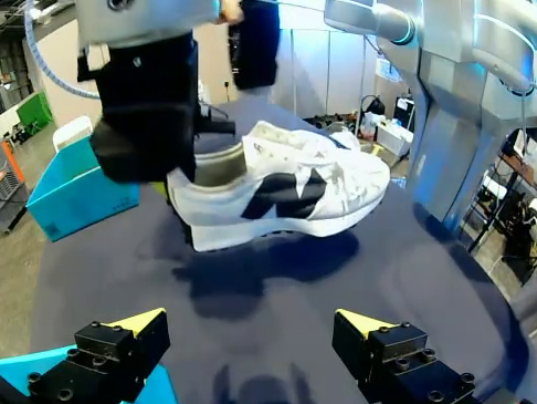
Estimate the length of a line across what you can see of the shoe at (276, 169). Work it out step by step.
Real size ≈ 12.4 cm
Edge pixels: (271, 125), (284, 230)
Size in the image = √((284 - 271)² + (230 - 125)²) = 106 px
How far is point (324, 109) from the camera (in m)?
2.541
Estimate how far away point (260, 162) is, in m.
0.229
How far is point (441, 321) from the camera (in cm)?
27.8
